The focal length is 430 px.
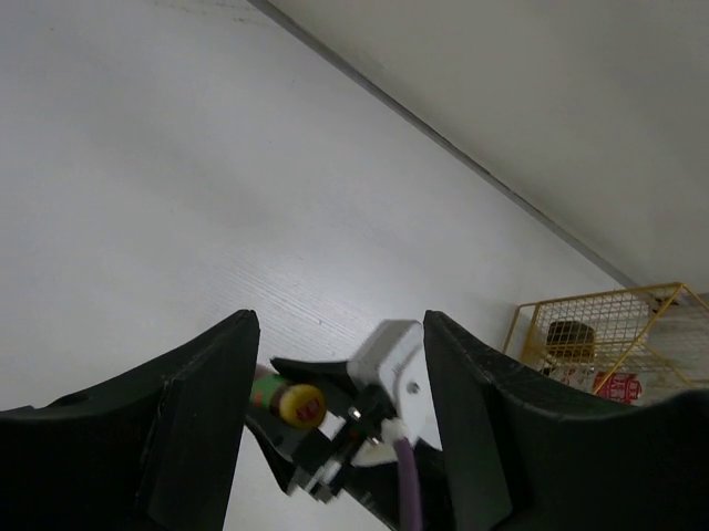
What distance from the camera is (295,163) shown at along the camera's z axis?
1.780 ft

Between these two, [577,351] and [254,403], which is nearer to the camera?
[254,403]

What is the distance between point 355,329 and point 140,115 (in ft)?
1.126

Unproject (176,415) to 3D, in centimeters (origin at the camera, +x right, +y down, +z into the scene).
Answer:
(-3.4, 2.7, 8.2)

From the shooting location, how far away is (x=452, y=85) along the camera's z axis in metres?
0.586

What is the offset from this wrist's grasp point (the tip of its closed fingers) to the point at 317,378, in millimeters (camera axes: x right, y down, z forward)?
(-23, 62, 165)

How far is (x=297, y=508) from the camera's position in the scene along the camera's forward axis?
1.552ft

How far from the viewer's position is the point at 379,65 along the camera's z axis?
23.56 inches

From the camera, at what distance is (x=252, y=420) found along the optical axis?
304mm

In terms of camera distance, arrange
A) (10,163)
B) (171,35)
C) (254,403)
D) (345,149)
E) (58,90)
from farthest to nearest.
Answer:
(345,149) → (171,35) → (58,90) → (10,163) → (254,403)

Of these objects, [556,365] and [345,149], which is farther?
[556,365]

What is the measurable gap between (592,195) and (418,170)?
0.290 m

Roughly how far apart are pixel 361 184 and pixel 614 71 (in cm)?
32.3

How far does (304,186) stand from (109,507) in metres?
0.500

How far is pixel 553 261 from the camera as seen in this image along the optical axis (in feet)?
2.452

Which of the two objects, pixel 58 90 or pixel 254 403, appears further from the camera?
pixel 58 90

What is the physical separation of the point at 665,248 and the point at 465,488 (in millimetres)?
836

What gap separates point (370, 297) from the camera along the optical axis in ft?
1.843

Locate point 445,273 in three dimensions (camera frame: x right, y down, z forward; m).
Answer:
(0.128, 0.003, 0.628)

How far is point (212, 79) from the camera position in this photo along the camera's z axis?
0.509 meters

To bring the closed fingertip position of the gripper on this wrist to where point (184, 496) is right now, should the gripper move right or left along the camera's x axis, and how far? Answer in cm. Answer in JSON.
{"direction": "left", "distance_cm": 2.9}

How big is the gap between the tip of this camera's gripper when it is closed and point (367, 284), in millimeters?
413

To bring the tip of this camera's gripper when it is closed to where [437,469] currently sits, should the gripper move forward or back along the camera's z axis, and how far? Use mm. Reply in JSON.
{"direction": "forward", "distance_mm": 108}

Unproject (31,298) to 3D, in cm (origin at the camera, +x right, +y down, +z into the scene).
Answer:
(-29.9, 2.4, 39.2)

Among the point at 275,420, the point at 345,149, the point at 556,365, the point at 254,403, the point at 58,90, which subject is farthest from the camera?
the point at 556,365

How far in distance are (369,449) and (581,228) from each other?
27.00 inches

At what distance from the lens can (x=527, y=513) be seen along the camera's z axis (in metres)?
0.066
